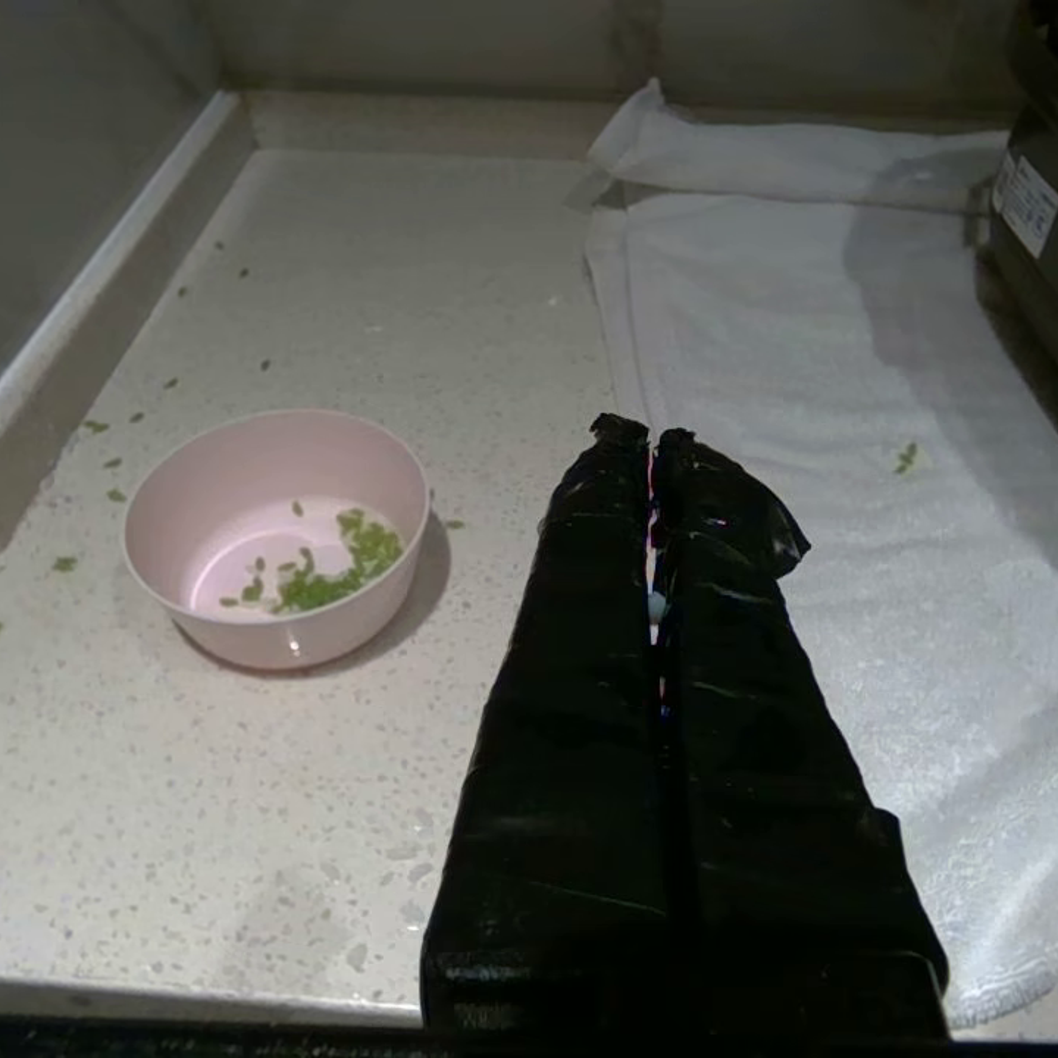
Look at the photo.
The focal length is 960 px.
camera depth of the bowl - 42 centimetres
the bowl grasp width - 12 centimetres
